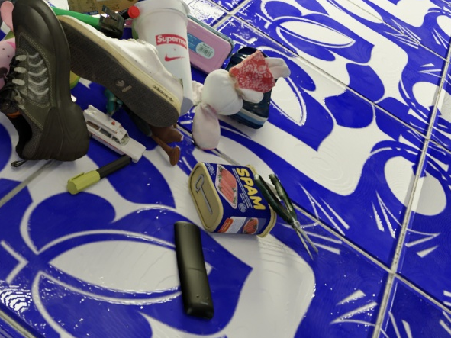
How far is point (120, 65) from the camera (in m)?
1.020
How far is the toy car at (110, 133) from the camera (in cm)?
105.3
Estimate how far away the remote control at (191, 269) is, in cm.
92.0
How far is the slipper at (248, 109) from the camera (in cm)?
130.0
